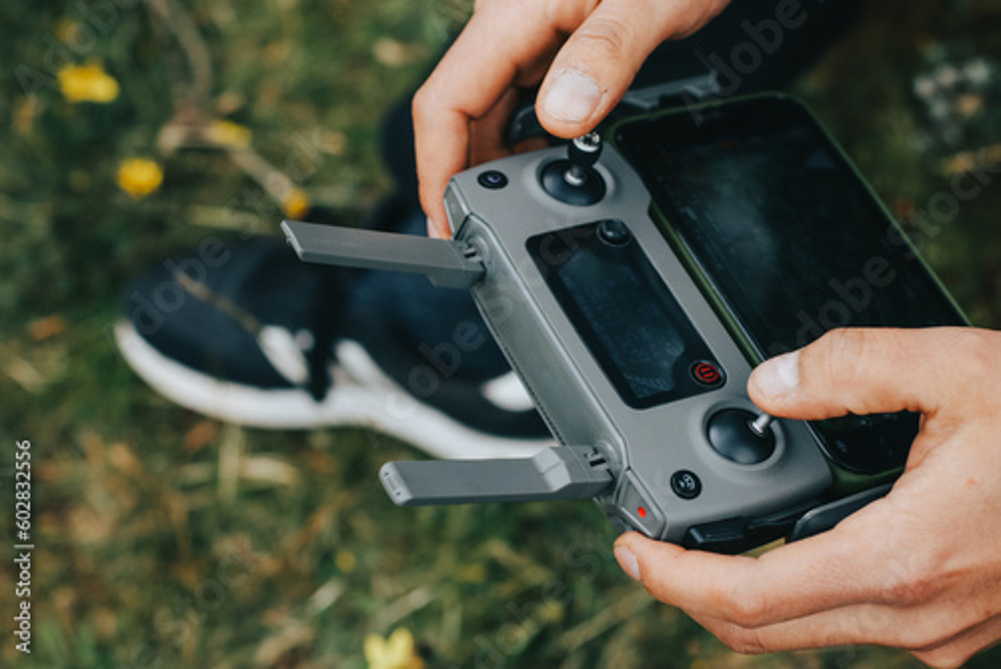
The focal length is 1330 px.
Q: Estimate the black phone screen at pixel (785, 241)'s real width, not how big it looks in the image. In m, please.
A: That'd be about 0.071 metres.
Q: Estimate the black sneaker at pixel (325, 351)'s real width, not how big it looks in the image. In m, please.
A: That'd be about 0.119 metres.
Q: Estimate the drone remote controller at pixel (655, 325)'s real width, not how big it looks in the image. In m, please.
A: That'd be about 0.158 metres.
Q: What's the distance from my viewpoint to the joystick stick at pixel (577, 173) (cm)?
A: 49.6 centimetres or so.
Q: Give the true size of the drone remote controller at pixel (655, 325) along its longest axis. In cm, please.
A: 23.3 centimetres.
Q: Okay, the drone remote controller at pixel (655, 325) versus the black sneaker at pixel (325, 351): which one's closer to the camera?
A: Pretty sure it's the drone remote controller.
